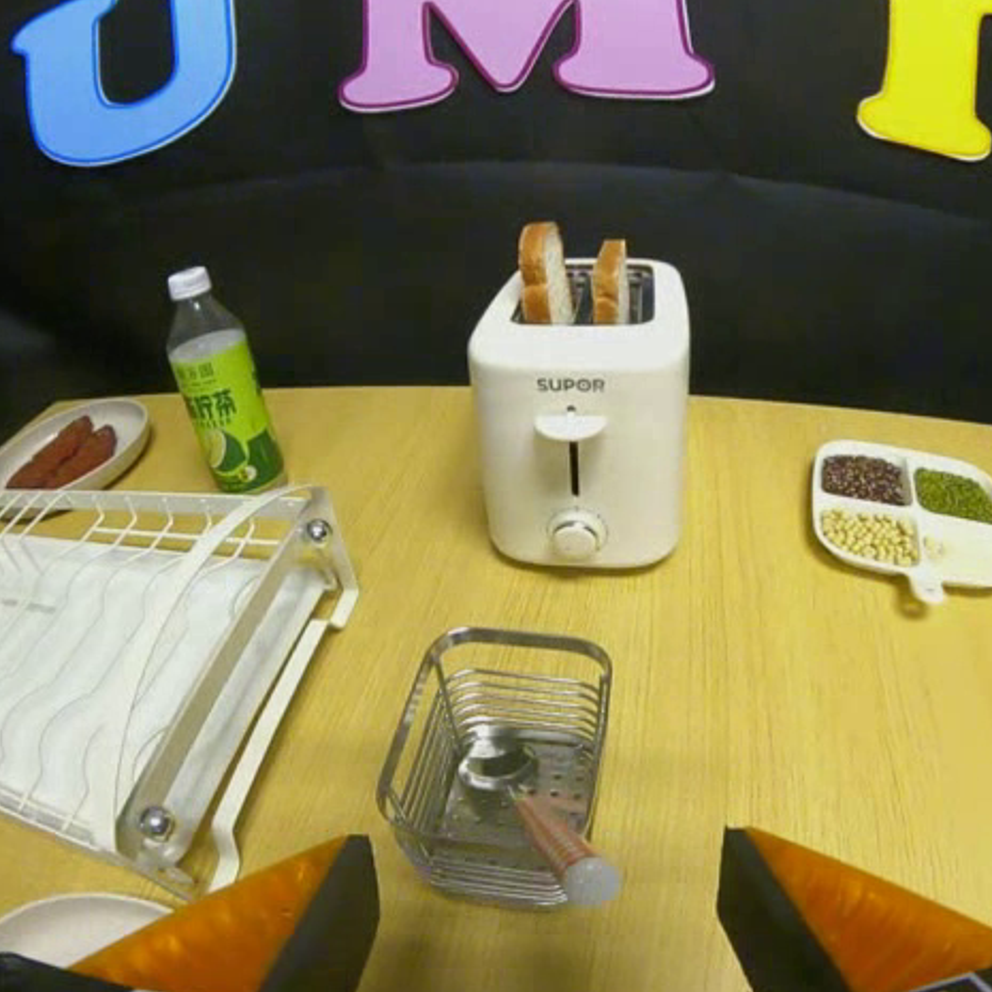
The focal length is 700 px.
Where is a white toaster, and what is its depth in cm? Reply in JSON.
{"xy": [577, 385], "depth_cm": 33.8}
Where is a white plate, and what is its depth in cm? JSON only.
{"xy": [112, 410], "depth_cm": 62.3}
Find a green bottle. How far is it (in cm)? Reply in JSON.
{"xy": [216, 374], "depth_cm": 42.6}
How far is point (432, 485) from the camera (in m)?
0.513
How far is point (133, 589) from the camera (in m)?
0.412
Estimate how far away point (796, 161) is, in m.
0.523
